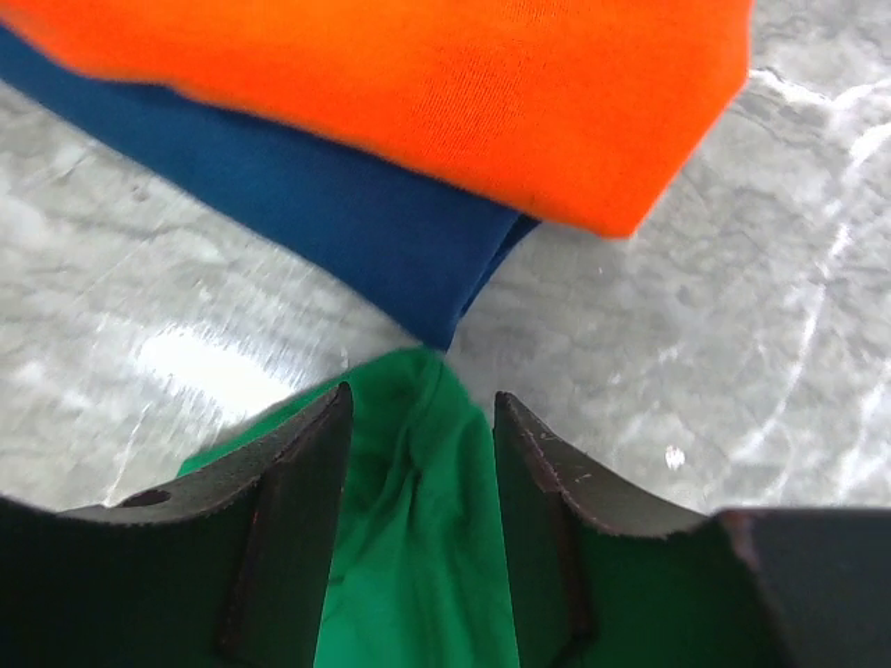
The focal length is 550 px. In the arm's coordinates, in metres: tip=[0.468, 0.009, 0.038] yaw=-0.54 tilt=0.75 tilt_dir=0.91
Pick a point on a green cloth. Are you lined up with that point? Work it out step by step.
Green cloth: at (419, 594)
Spot straight below the gripper: (418, 390)
Gap right in the picture ≈ 0.001 m
Gap up in the picture ≈ -0.064 m
Picture right, in the arm's axes = (cos(yaw), sin(yaw)) = (cos(-0.54), sin(-0.54)) = (0.858, -0.514)
Picture up, in the arm's axes = (-sin(yaw), cos(yaw)) = (0.514, 0.858)
Move = gap right × picture right + gap up × picture up = 0.001 × (0.858, -0.514) + (-0.064) × (0.514, 0.858) = (-0.032, -0.055) m
Target = tip + move = (0.468, 0.009) + (-0.032, -0.055) = (0.436, -0.046) m
Length of the move = √((-0.032)² + (-0.055)²) = 0.064 m
Lined up (within 0.02 m)? 0.064 ≥ 0.02, so no
